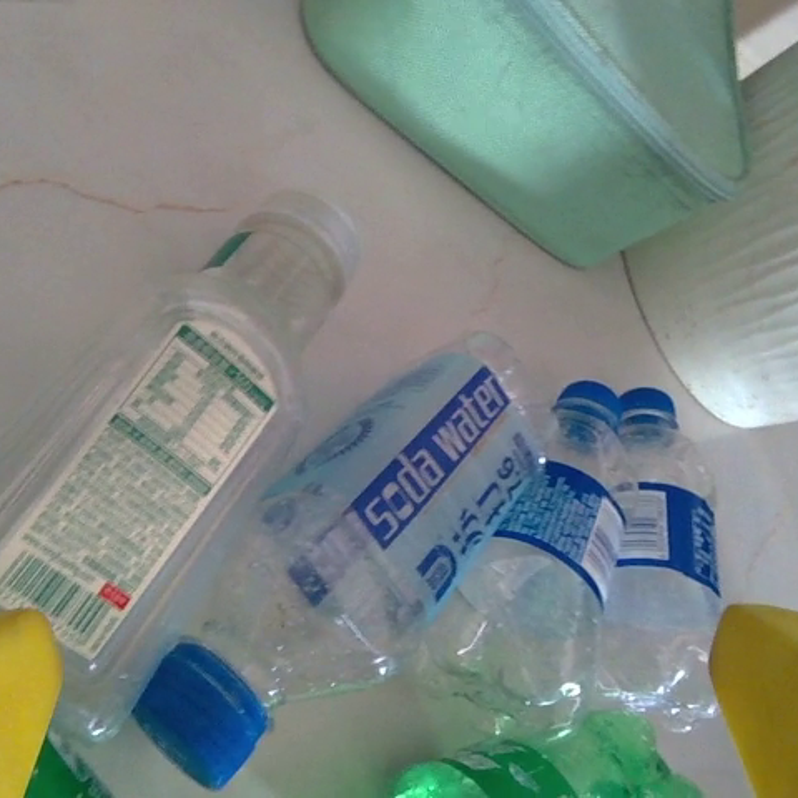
<question>If the white label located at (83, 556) stays put, which way does the blue-labelled bottle located at (664, 607) go to reach it, right or left?</question>
<answer>Left</answer>
<question>Does steering the gripper right carry it away from the green bottle located at (609, 757)? Reply YES or NO.</question>
<answer>NO</answer>
<question>Relative to the photo, should the green bottle located at (609, 757) be pushed down or up so it arrives at the white label?</question>
<answer>Up</answer>
<question>Would 8 cm of travel straight ahead put the fingertips further forward than the white label? Reply YES or NO.</question>
<answer>YES</answer>
<question>Image question: is the blue-labelled bottle located at (664, 607) up or down from the green bottle located at (609, 757)?</question>
<answer>Up</answer>
<question>In this wrist-camera image, is the white label closer to the camera than the green bottle located at (609, 757) or farther from it?</question>
<answer>Closer</answer>
